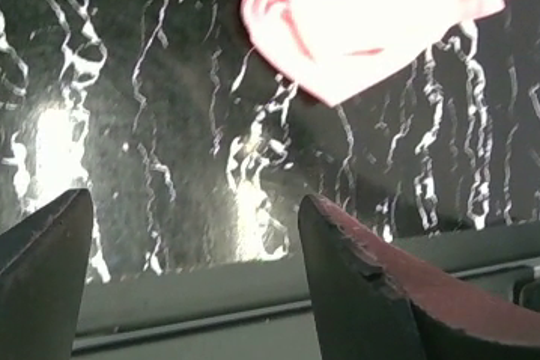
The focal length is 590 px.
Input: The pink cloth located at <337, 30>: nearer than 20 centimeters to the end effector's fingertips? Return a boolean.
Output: False
